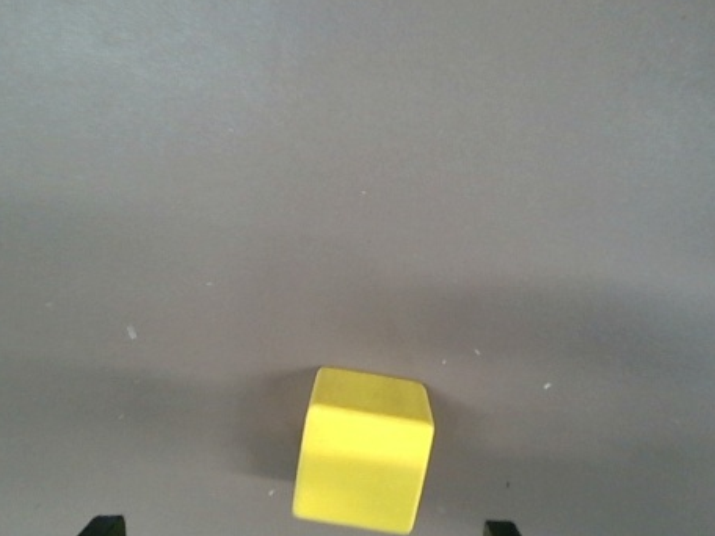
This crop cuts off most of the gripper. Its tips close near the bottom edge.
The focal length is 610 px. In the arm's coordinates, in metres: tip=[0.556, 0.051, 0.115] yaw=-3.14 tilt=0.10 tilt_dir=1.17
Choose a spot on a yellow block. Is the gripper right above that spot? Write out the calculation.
Yellow block: at (369, 422)
Going straight down, the gripper lands at: (327, 429)
Error right in the picture: about 0.016 m
Error up in the picture: about 0.002 m
Picture right, in the arm's axes = (cos(yaw), sin(yaw)) = (cos(-3.14), sin(-3.14)) = (-1.000, -0.002)
Picture up, in the arm's axes = (-sin(yaw), cos(yaw)) = (0.002, -1.000)
Move = error right * picture right + error up * picture up = 0.016 * (-1.000, -0.002) + 0.002 * (0.002, -1.000) = (-0.016, -0.002) m
New position = tip + move = (0.556, 0.051) + (-0.016, -0.002) = (0.540, 0.049) m
Distance to move = sqrt((-0.016)^2 + (-0.002)^2) = 0.016 m
Lined up (within 0.02 m)? 0.016 < 0.02, so yes
